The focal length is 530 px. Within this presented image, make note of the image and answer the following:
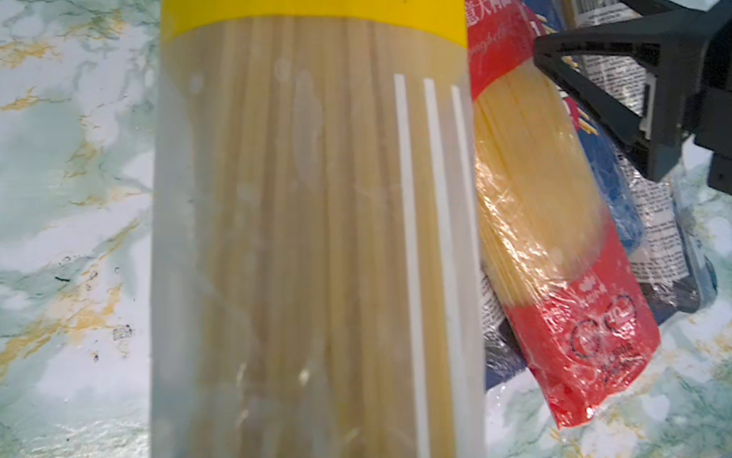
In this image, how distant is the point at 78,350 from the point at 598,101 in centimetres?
26.7

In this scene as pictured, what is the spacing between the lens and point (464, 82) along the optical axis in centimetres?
8.9

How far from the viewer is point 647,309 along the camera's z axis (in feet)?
1.103

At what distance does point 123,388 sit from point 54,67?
0.491 ft

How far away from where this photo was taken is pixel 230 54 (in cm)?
7.8

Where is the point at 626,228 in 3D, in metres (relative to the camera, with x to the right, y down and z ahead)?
(0.164, -0.003, 0.356)

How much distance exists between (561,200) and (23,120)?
0.910 ft

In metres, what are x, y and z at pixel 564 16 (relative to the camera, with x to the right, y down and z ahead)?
(0.141, -0.143, 0.378)

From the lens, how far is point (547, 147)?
11.68 inches

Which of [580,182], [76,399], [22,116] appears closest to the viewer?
[22,116]

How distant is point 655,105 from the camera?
0.214m

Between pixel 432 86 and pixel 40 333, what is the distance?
236mm

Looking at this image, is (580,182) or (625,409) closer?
(580,182)

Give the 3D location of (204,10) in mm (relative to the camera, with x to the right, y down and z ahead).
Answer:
(-26, -33, 80)

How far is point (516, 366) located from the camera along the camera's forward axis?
33.9 centimetres

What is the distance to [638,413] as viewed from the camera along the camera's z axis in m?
0.430

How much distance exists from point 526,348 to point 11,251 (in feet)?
0.902

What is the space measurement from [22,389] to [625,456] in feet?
1.305

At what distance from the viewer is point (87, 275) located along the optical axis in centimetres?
24.9

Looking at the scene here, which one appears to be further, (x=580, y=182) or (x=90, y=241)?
(x=580, y=182)

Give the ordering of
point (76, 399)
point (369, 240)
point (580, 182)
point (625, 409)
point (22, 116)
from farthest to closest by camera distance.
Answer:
point (625, 409)
point (580, 182)
point (76, 399)
point (22, 116)
point (369, 240)

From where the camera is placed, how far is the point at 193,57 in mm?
80

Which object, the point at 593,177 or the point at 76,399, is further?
the point at 593,177
